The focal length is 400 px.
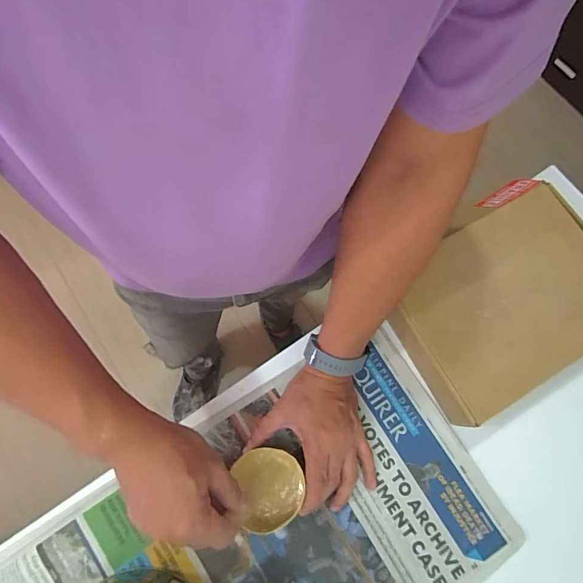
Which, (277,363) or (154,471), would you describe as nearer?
(154,471)

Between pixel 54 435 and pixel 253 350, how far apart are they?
626mm

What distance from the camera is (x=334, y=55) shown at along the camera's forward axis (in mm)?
190

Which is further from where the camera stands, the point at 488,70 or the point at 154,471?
the point at 154,471

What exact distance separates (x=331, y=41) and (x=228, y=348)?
1.172m

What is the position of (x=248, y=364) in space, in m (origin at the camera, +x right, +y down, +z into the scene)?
(-0.128, 0.236, 1.286)

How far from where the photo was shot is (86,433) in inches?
12.86

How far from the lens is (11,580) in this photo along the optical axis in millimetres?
439

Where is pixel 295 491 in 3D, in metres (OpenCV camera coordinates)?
(0.007, 0.228, 0.450)

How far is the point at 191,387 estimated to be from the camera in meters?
1.173

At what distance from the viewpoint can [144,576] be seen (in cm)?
43.2

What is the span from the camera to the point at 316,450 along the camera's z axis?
0.418m

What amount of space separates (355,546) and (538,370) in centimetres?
28.2

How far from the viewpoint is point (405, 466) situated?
463mm

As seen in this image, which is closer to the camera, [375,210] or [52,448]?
[375,210]

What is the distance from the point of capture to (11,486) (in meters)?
1.184

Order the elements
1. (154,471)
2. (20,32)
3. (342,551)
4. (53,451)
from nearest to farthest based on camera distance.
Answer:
(20,32) < (154,471) < (342,551) < (53,451)

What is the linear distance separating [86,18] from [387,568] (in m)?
0.524

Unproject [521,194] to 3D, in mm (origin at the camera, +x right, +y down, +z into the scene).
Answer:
(299, -124, 495)

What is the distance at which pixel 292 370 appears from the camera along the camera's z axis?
51.1 centimetres

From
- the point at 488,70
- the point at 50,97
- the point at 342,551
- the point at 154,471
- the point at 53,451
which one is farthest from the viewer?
the point at 53,451

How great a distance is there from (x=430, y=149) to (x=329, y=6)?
149 millimetres

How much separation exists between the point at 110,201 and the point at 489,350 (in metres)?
0.393
